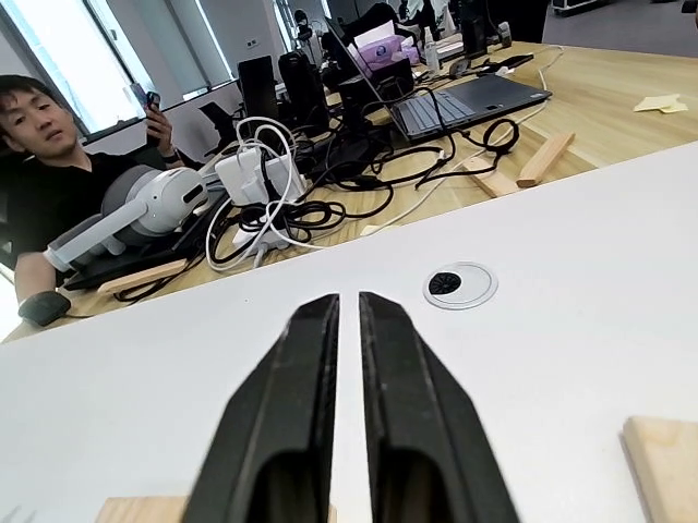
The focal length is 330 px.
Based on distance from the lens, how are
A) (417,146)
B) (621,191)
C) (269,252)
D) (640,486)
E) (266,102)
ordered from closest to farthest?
(640,486) < (621,191) < (269,252) < (417,146) < (266,102)

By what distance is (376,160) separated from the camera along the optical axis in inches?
23.44

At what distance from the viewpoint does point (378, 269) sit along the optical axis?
32.9 cm

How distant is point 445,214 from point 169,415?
0.329 meters

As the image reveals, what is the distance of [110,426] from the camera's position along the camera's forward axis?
286 millimetres

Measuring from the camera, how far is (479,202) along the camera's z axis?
38.0cm

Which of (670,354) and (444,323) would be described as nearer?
(670,354)

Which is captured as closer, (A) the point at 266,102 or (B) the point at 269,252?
(B) the point at 269,252

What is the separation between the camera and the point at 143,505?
0.184 meters

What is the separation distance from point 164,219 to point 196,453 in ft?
1.425

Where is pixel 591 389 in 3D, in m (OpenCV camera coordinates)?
(0.130, 0.058, 0.178)

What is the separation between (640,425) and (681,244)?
6.53 inches

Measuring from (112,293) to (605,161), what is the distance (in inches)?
27.02

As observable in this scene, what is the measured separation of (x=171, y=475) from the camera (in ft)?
0.740

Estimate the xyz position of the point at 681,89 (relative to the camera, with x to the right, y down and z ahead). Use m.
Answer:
(0.442, -0.255, 0.428)

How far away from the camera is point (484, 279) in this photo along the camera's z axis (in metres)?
0.269

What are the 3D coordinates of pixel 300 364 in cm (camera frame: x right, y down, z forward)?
(-1.0, 1.7, 6.7)

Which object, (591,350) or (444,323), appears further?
(444,323)

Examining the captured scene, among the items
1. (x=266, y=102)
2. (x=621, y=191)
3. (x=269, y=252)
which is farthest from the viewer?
(x=266, y=102)

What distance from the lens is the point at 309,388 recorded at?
0.205ft

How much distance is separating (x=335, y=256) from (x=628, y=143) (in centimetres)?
35.2

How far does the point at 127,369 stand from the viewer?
1.128ft

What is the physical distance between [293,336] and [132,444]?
27.0cm
